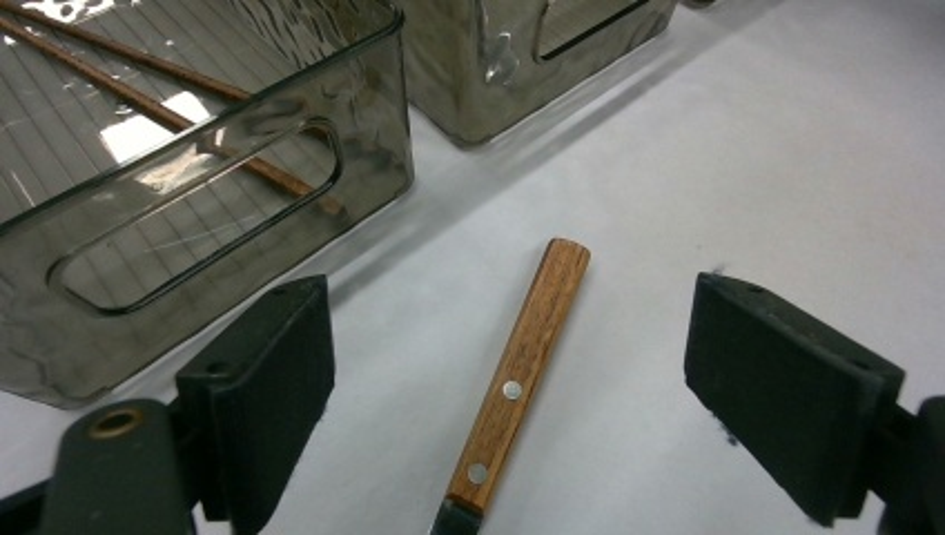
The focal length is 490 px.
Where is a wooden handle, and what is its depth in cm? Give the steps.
Pixel: (556, 284)
Edge pixels: (463, 505), (572, 244)
Span in the image = sqrt((572 - 463)**2 + (505 - 244)**2) = 283 px
True span ~ 9.6 cm
Depth = focal length * true span / span in the image = 490 * 9.6 / 283 = 16.6 cm
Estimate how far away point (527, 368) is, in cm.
16.1
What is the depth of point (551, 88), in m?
0.22
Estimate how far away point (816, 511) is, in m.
0.07
